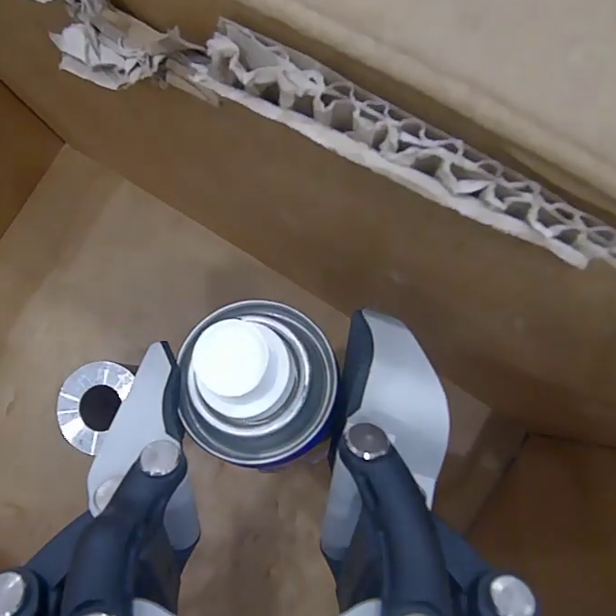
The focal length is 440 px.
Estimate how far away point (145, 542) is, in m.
0.076
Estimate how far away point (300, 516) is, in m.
0.208
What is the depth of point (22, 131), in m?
0.214
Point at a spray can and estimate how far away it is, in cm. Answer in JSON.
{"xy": [260, 371], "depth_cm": 8.8}
